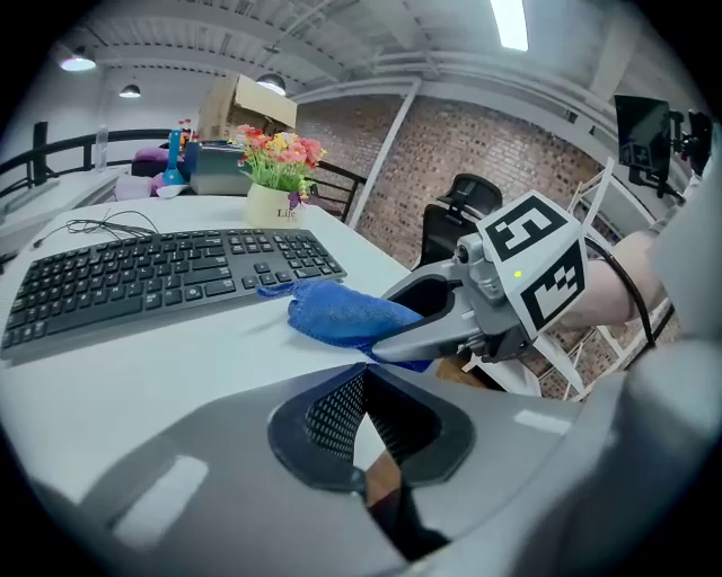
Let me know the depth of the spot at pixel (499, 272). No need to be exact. 93 mm
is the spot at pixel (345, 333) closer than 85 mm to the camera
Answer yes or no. No
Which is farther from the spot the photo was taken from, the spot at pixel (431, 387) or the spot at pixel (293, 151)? The spot at pixel (293, 151)
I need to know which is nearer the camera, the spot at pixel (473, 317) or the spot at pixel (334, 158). The spot at pixel (473, 317)
